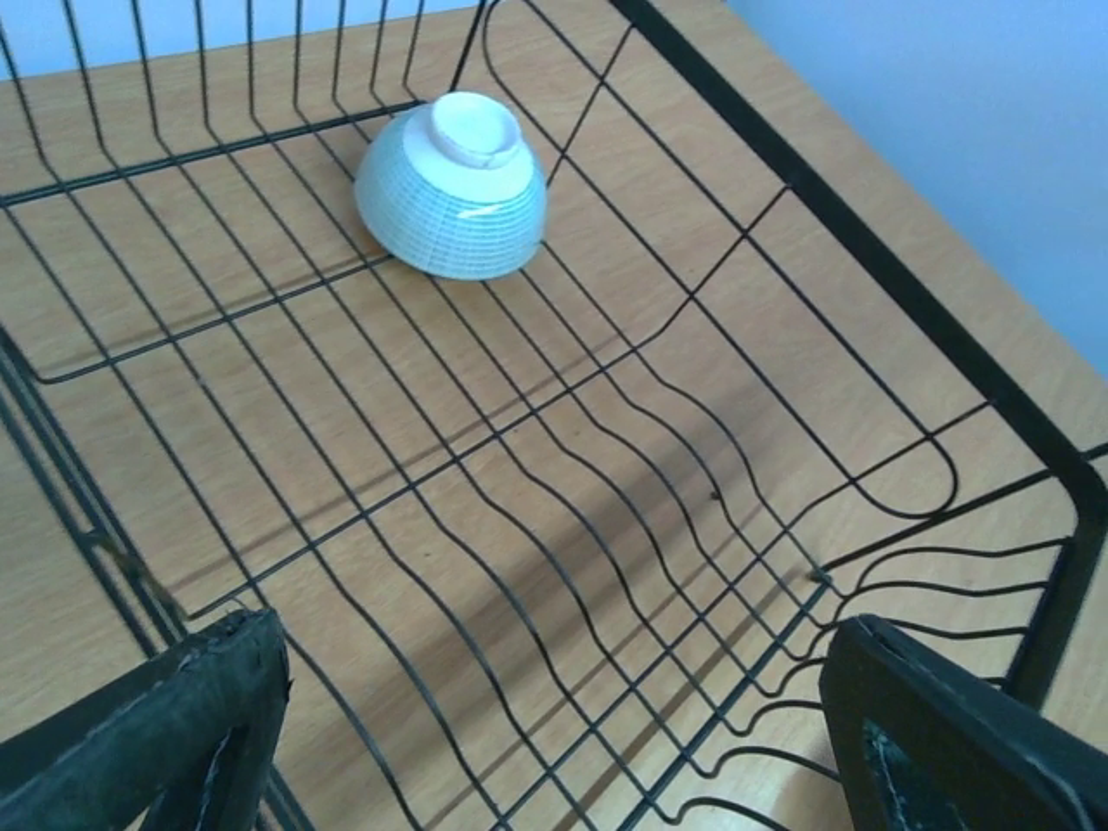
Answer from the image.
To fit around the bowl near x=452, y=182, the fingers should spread 9.9cm.
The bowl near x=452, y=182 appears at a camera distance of 34.5cm.
